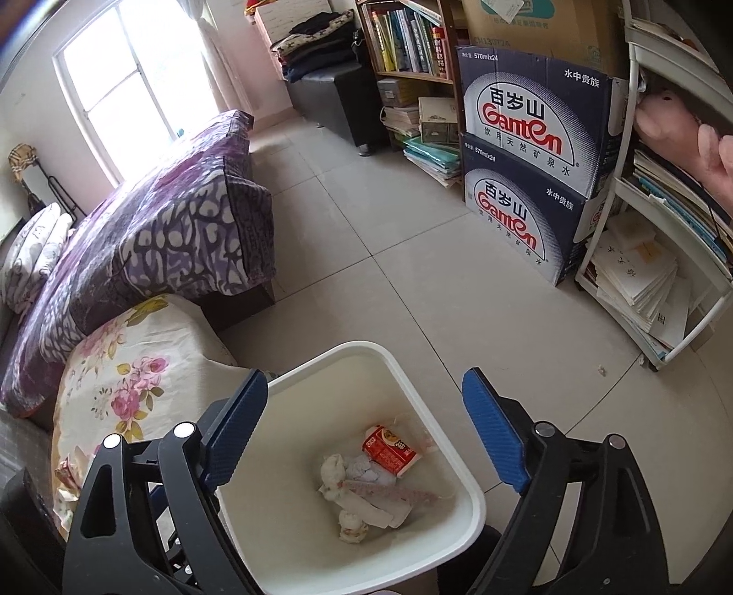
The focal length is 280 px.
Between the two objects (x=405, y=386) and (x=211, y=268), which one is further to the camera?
(x=211, y=268)

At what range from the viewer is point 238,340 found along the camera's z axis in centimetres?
66.2

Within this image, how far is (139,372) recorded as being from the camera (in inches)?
12.75

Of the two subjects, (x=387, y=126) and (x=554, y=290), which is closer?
(x=554, y=290)

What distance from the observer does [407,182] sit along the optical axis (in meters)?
0.911

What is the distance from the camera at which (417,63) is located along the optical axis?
0.638 meters

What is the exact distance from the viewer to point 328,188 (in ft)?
3.295

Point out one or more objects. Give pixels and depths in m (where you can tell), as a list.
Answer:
- bin [472, 499]: 0.166 m
- bookshelf [403, 46]
- purple-covered bed [161, 229]: 0.436 m

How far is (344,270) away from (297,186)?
57.9 cm

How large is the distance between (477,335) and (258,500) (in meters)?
0.476

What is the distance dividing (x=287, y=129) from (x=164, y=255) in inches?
69.51

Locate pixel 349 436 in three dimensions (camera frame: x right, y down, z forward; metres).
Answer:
(-0.028, 0.226, 0.424)

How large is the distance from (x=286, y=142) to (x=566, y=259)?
166.4cm

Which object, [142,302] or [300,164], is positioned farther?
[300,164]

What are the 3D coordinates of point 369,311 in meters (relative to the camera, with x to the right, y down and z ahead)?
(0.005, 0.027, 0.627)

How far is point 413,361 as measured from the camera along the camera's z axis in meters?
0.533

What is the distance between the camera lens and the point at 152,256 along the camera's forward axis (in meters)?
0.443

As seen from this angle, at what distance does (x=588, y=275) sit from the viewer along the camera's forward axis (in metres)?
0.470
